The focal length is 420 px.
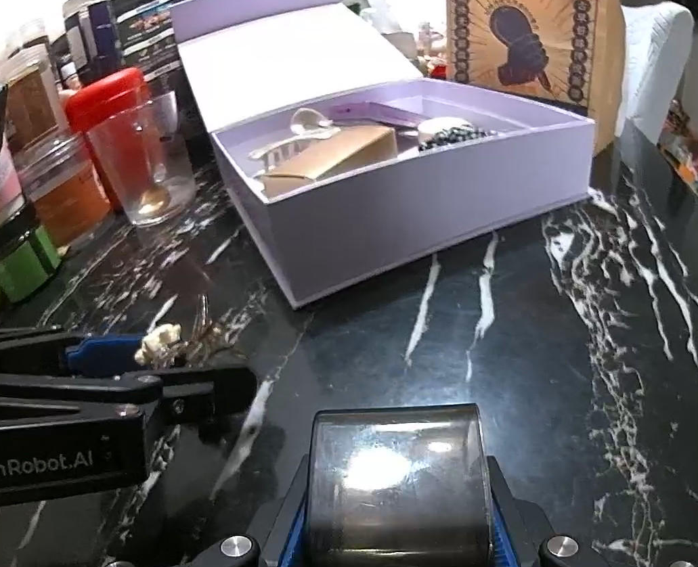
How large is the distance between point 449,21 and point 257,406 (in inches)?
14.64

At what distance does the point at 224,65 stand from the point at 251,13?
0.418 feet

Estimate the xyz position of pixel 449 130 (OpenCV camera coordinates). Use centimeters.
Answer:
(7.4, -12.1, 30.3)

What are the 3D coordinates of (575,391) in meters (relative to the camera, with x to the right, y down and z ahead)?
(0.087, 0.039, 0.139)

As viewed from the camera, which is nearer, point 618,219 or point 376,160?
point 618,219

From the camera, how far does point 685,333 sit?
0.485 ft

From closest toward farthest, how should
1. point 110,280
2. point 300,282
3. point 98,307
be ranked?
point 300,282
point 98,307
point 110,280

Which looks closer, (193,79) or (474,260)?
(474,260)

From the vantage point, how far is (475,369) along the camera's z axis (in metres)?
0.16

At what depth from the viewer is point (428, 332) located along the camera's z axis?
0.591 feet

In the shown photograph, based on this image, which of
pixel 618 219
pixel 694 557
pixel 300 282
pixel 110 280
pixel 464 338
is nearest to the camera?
pixel 694 557

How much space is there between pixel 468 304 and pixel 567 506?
0.10 metres

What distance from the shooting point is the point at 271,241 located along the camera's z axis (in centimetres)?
19.5

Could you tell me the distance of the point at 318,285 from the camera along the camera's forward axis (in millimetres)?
209

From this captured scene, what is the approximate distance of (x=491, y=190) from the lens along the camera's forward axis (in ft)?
0.73

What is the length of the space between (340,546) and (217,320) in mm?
160

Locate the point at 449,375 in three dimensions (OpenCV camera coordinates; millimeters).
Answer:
(40, 36, 158)

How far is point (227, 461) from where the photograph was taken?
0.476 ft

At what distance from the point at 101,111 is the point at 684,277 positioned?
0.51 metres

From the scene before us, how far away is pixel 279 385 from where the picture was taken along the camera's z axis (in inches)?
6.74

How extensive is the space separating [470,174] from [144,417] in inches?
7.54

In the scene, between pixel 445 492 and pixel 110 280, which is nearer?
pixel 445 492

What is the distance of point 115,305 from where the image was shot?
260 millimetres
